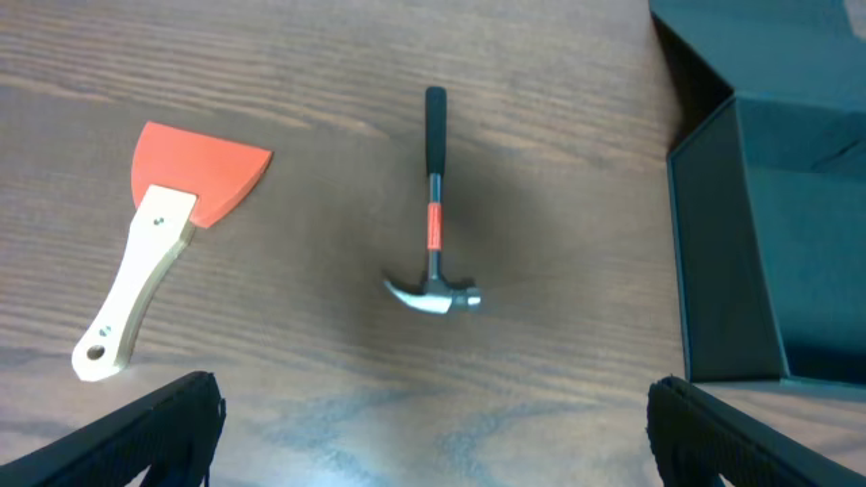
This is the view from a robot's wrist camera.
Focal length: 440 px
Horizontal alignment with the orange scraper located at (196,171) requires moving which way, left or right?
Left.

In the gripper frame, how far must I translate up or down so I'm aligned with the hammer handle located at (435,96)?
2.3 centimeters up.

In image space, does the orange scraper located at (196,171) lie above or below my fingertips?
Above.

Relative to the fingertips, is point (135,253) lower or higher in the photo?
Higher.

